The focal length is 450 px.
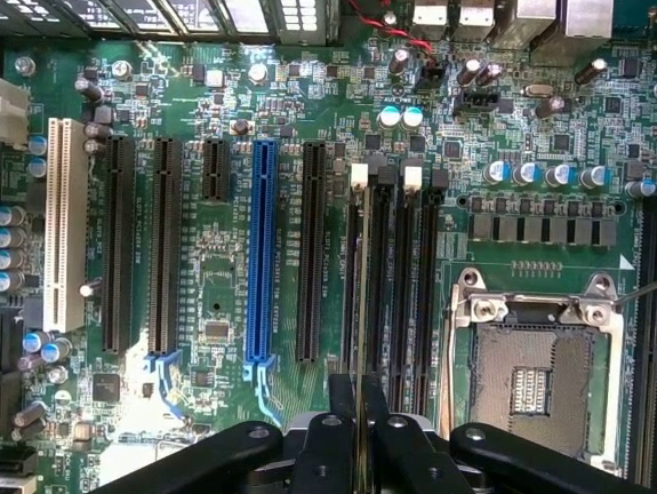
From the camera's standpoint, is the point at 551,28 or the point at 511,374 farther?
the point at 511,374

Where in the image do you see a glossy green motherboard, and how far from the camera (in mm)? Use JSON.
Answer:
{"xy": [230, 234], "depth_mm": 192}

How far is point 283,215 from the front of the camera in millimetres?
192

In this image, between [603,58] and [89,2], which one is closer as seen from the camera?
[89,2]

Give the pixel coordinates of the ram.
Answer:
(362, 313)

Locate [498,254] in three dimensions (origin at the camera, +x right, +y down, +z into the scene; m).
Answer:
(0.072, 0.003, 0.191)

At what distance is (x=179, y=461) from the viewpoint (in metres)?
0.087

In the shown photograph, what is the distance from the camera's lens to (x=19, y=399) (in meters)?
0.192

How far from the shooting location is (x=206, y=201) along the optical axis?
7.51 inches

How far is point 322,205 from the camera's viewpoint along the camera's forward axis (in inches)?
7.28

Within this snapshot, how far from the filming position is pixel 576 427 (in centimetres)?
19.1

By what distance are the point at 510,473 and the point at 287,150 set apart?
0.470 ft

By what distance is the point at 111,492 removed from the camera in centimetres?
7.6

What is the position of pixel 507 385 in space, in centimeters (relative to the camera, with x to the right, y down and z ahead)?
(7.6, 5.9, 19.1)

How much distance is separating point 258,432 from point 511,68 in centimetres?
17.4

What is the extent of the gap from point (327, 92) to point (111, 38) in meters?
0.095

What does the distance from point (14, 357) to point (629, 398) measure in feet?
0.864

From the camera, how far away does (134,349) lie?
19.3cm
